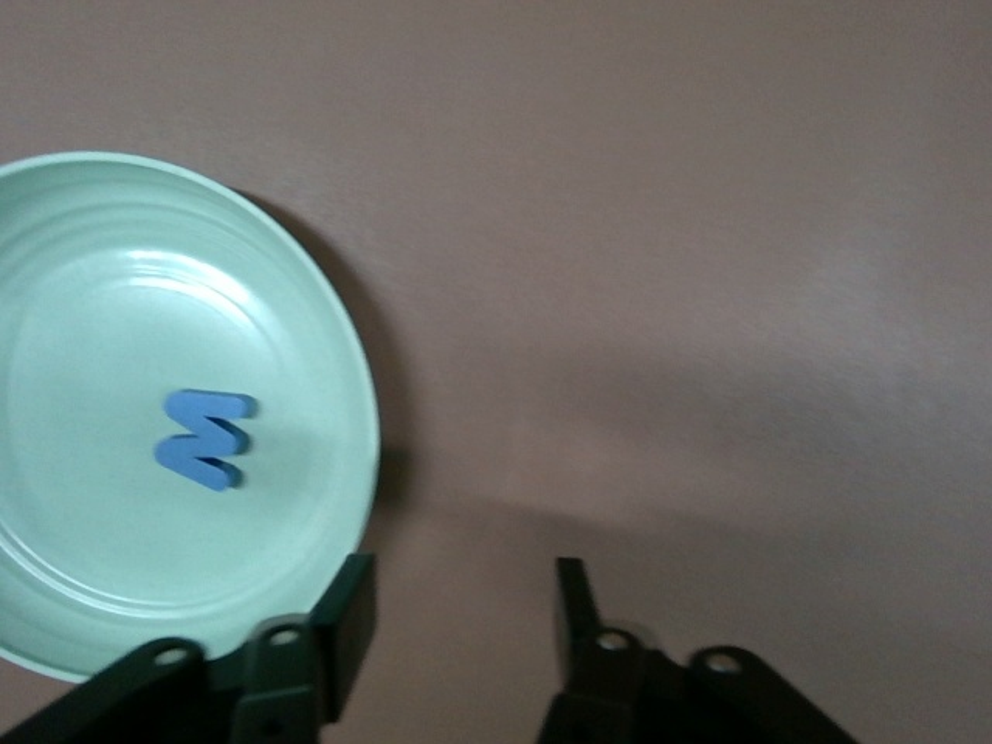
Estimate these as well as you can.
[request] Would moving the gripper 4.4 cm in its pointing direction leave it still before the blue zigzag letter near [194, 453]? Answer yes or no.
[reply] yes
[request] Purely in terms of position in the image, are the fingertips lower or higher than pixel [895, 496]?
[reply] lower
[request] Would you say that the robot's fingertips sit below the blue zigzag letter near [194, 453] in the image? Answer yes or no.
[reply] yes
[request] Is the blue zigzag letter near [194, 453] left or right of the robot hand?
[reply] left
